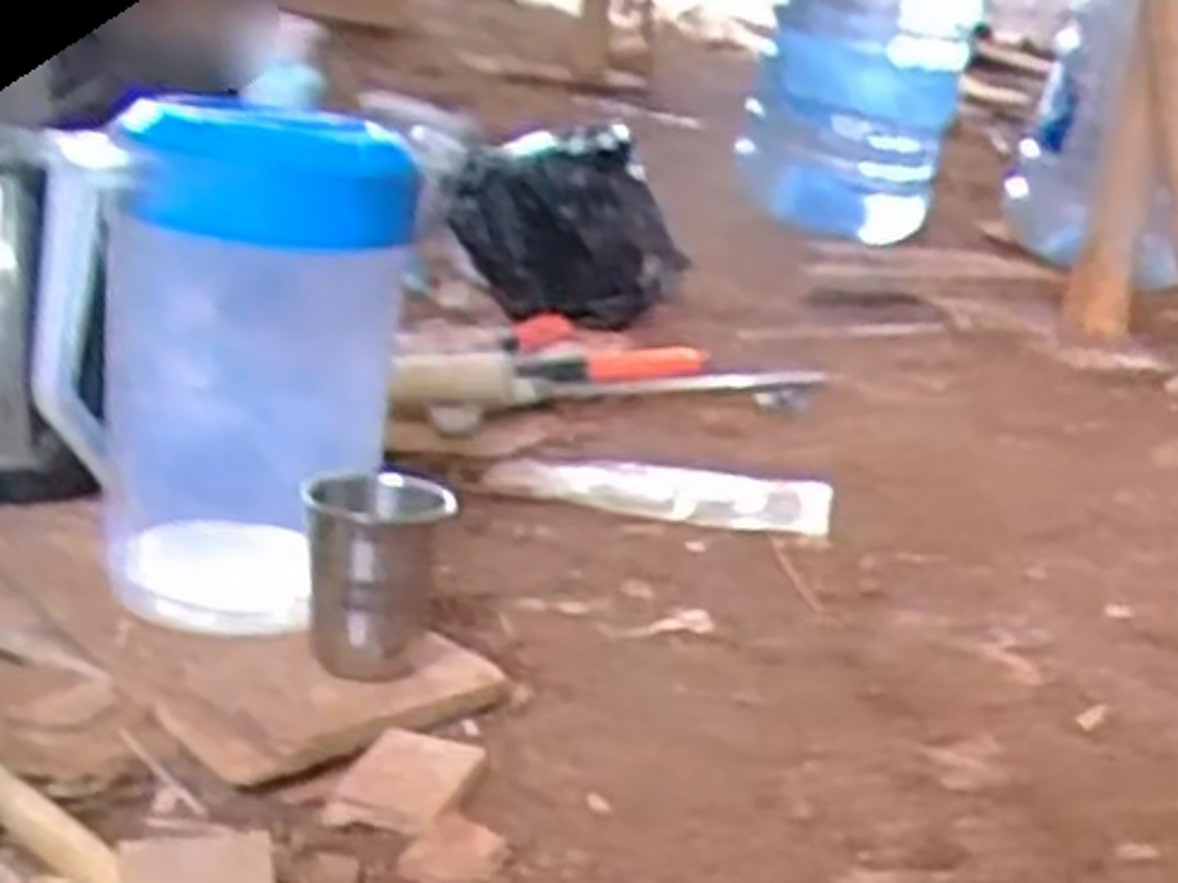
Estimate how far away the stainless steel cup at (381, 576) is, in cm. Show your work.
Edges: (380, 471), (380, 681)
Actual size: about 11.0 cm
Apparent size = 681 - 471 = 210 px
Focal length: about 1540 px
Distance = focal length * actual size / apparent size = 1540 * 11.0 / 210 = 80.7 cm
